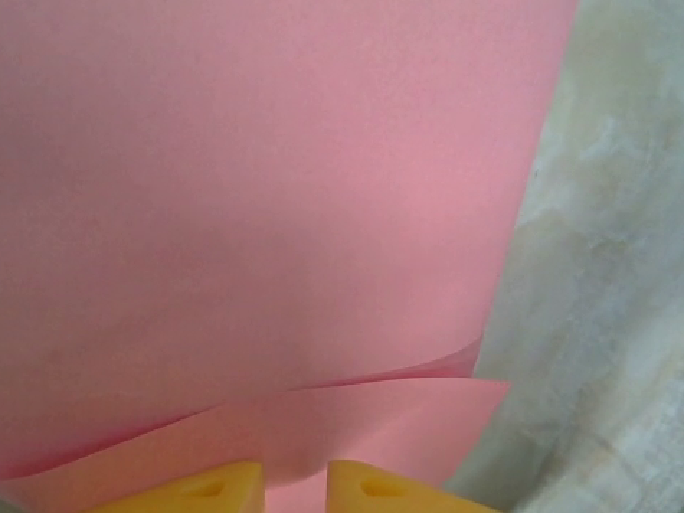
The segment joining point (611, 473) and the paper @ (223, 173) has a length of 8.7 inches.
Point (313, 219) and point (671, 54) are 4.1 inches apart.
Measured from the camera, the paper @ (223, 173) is 2.7 inches away.
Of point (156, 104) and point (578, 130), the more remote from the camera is point (578, 130).
